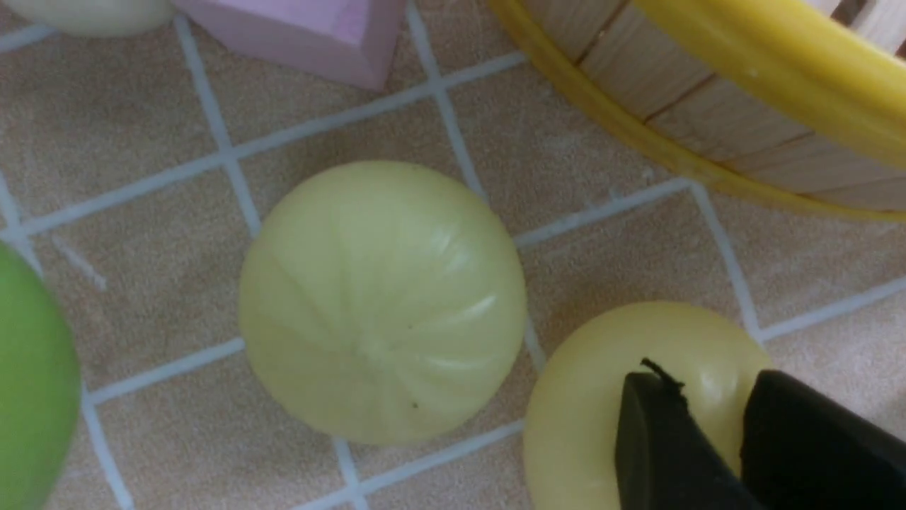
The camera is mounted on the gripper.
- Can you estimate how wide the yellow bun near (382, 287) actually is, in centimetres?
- 5.2 cm
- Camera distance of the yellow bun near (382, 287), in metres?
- 0.105 m
